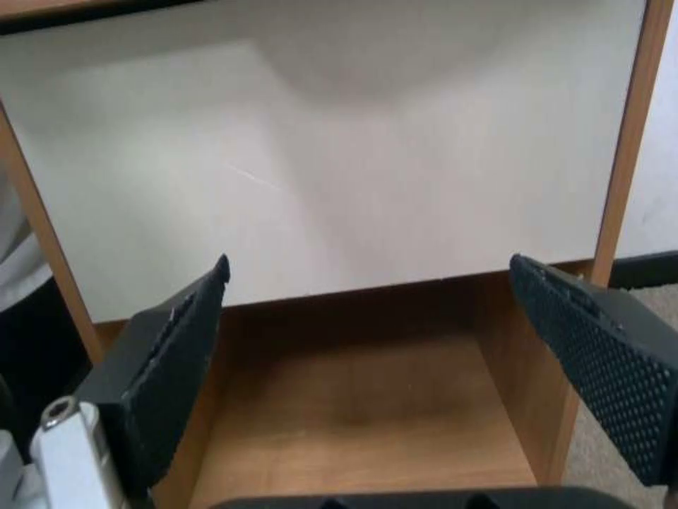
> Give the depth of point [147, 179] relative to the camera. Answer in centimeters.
about 21.7 centimeters
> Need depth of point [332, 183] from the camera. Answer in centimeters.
about 22.0 centimeters
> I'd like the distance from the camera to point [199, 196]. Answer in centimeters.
about 22.1 centimeters
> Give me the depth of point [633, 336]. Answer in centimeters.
about 7.5 centimeters
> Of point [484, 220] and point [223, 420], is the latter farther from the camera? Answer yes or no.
yes
